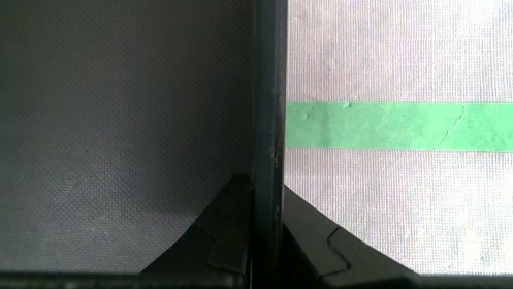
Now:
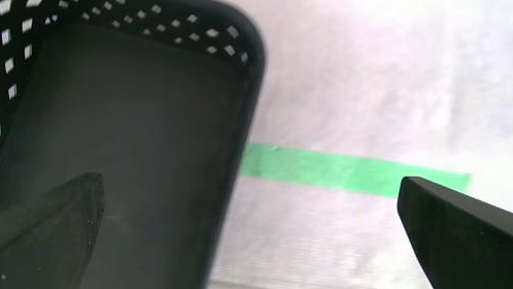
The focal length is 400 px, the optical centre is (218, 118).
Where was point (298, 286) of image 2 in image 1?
hidden
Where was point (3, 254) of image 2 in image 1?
on the gripper
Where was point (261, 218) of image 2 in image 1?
[340, 202]
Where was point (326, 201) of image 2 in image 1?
[429, 169]
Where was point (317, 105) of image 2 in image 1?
[399, 38]
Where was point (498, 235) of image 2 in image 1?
on the gripper
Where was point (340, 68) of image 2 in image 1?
out of view
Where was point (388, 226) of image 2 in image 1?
out of view
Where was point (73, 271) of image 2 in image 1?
on the gripper
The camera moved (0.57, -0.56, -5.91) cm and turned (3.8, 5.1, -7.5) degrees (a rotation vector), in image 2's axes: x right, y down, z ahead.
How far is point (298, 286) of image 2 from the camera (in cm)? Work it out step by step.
Match in image 1: hidden, so can't triangulate
Depth by eye: about 21.3 cm
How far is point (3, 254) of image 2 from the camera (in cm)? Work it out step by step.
Match in image 1: it moves with the camera, so can't triangulate
Depth by eye: about 6.4 cm
